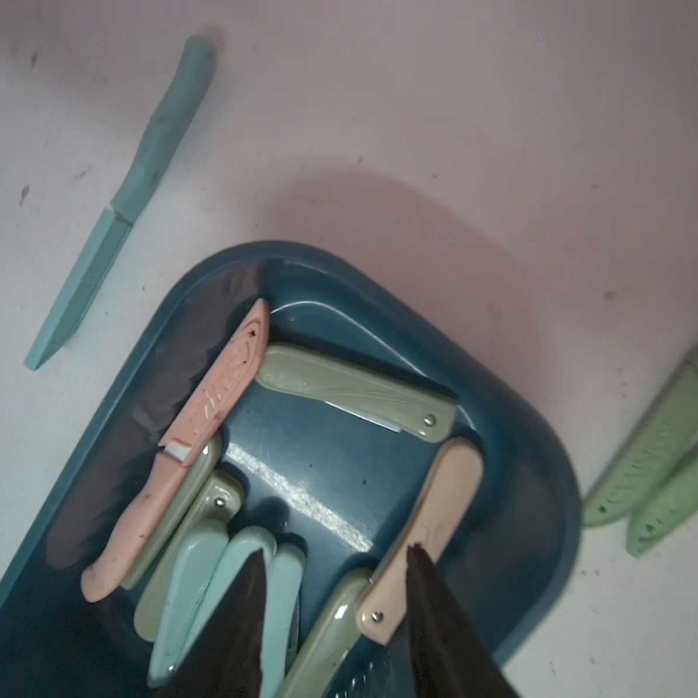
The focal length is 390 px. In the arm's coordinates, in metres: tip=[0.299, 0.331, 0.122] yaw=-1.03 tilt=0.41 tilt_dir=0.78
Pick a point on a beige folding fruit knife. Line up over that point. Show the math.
Beige folding fruit knife: pixel (441, 502)
Going straight down, the gripper lands at: (367, 439)
Offset right in the image ≈ 0.037 m
Offset up in the image ≈ -0.022 m
Image right, in the arm's axes = (cos(yaw), sin(yaw)) = (cos(-1.03), sin(-1.03)) = (0.515, -0.857)
Image up, in the arm's axes = (-sin(yaw), cos(yaw)) = (0.857, 0.515)
Move = offset right × image right + offset up × image up = 0.037 × (0.515, -0.857) + (-0.022) × (0.857, 0.515) = (0.000, -0.043) m
Goal = tip + move = (0.299, 0.331) + (0.000, -0.043) = (0.299, 0.288) m
Length of the move = √(0.000² + (-0.043)²) = 0.043 m
Lined up to begin with (within 0.02 m)? 0.043 ≥ 0.02, so no
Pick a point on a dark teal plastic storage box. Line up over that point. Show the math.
Dark teal plastic storage box: pixel (321, 465)
Going straight down, the gripper lands at: (367, 439)
Offset right in the image ≈ -0.024 m
Offset up in the image ≈ -0.014 m
Image right, in the arm's axes = (cos(yaw), sin(yaw)) = (cos(-1.03), sin(-1.03)) = (0.515, -0.857)
Image up, in the arm's axes = (-sin(yaw), cos(yaw)) = (0.857, 0.515)
Move = offset right × image right + offset up × image up = -0.024 × (0.515, -0.857) + (-0.014) × (0.857, 0.515) = (-0.024, 0.013) m
Goal = tip + move = (0.299, 0.331) + (-0.024, 0.013) = (0.275, 0.344) m
Length of the move = √((-0.024)² + 0.013²) = 0.027 m
Lined up to begin with (within 0.02 m)? 0.027 ≥ 0.02, so no
